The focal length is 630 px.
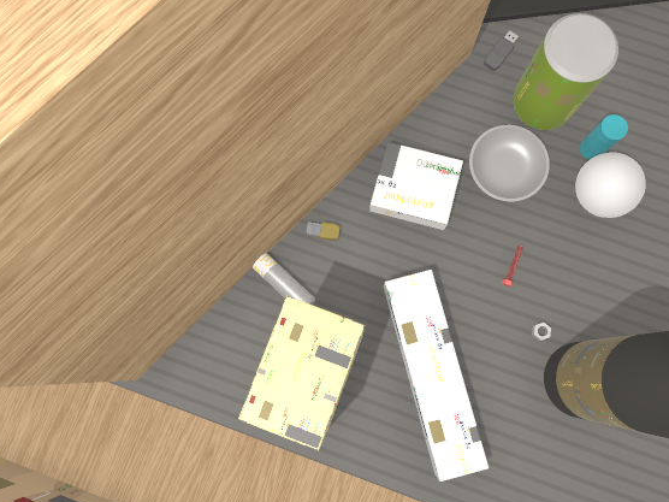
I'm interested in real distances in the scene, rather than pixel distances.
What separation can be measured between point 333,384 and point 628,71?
487 mm

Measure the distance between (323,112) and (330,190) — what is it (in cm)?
19.9

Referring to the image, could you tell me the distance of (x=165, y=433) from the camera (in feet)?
4.29

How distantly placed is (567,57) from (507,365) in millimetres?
298

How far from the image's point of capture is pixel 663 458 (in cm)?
60.4

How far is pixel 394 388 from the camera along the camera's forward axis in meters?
0.63

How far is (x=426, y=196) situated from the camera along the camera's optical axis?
0.63 m

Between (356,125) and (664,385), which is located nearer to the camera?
(664,385)

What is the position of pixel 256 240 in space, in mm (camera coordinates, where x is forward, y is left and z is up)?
(589, 73, 10)

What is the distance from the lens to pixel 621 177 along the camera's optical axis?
59.1 centimetres

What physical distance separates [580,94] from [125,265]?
1.419 ft

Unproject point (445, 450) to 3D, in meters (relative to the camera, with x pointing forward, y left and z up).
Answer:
(0.576, -0.103, -0.186)

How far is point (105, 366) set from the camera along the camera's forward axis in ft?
1.72

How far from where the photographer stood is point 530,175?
0.66m

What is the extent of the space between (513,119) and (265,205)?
0.31 metres

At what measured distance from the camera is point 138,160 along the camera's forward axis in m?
0.32

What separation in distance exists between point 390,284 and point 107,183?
0.34m

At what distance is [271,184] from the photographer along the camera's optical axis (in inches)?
19.75

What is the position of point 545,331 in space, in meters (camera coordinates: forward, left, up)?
(0.630, -0.214, -0.082)
